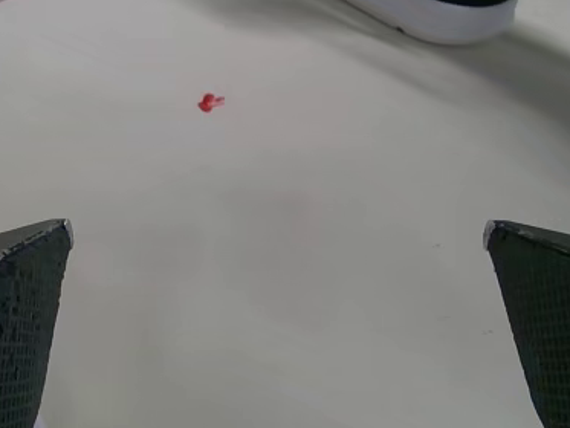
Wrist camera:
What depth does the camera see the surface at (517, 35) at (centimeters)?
33.6 centimeters or so.
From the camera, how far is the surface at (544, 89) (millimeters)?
I'd say 304 millimeters.
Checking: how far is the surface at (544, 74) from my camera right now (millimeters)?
Estimated at 313 millimeters.
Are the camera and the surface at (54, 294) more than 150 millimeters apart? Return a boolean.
False
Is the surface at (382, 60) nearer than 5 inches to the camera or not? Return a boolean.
False
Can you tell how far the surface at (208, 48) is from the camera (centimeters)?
Maybe 28.6 centimeters.
